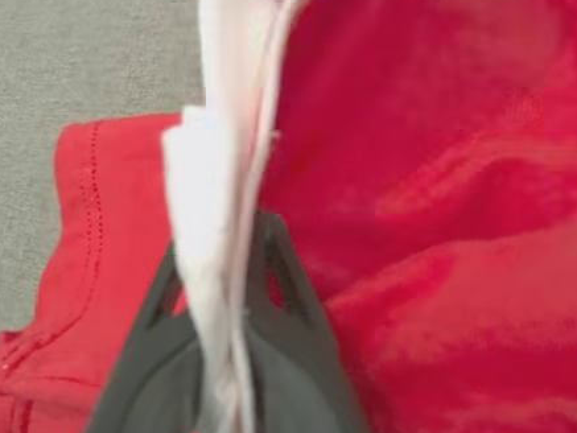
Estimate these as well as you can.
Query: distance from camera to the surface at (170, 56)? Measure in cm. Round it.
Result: 24 centimetres
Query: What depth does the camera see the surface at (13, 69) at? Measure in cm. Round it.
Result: 29 centimetres
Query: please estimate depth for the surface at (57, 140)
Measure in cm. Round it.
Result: 25 centimetres
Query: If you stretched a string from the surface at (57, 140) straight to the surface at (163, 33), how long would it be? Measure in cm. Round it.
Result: 6 centimetres
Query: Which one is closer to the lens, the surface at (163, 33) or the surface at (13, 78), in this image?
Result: The surface at (163, 33)
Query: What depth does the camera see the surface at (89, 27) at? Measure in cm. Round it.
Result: 27 centimetres
